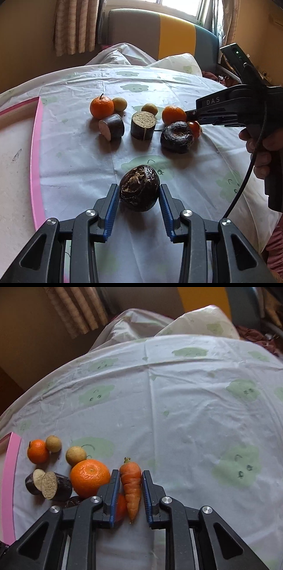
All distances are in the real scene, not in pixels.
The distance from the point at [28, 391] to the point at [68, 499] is 14.2 inches.
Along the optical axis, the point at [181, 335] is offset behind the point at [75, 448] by 4.8 inches.
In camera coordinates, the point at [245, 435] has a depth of 4.7 inches.
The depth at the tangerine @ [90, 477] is 4.1 inches.
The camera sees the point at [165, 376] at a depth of 7.5 inches.
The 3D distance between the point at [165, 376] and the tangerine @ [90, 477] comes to 6.6 inches.
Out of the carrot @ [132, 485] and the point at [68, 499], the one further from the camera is the point at [68, 499].
